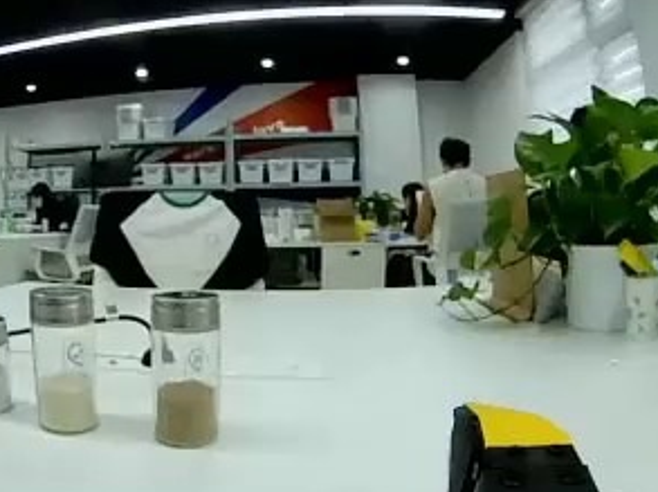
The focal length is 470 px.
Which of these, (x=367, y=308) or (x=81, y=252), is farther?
(x=81, y=252)

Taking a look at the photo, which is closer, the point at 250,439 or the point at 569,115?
the point at 250,439

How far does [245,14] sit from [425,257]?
2267 mm

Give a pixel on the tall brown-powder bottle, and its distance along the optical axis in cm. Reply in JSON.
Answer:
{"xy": [187, 369], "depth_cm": 33.7}

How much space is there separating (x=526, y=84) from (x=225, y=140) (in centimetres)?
317.6

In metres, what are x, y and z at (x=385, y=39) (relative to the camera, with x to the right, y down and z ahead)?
(0.691, -2.124, 4.676)

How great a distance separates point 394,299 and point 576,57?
2.980 meters

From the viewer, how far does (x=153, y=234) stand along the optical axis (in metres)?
1.191

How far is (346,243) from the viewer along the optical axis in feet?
9.365

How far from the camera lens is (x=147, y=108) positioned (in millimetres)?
5019

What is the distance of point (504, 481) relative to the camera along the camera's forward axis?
8.1 cm

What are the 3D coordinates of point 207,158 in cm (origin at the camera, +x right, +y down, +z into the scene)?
(-131.6, -96.2, 500.5)

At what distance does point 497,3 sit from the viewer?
3806mm

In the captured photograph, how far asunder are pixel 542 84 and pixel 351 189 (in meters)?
2.309

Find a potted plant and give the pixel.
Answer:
(607,198)

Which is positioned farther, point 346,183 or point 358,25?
point 346,183

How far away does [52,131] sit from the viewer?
15.954 ft

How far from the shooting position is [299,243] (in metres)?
3.012

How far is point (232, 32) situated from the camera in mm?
4314
